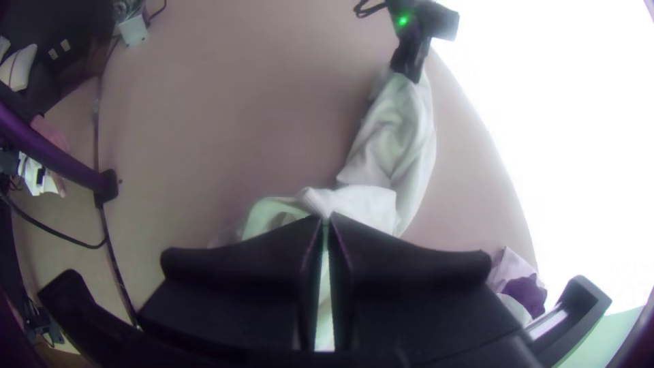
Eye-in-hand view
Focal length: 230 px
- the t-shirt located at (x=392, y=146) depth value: 13.0 inches.
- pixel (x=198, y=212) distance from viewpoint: 10.3 inches.
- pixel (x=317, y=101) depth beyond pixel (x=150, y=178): 4.4 inches.
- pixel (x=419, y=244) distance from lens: 12.7 inches.
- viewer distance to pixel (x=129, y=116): 10.8 inches.
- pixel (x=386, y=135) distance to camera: 13.1 inches.
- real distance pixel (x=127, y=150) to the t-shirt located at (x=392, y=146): 15.8 inches.
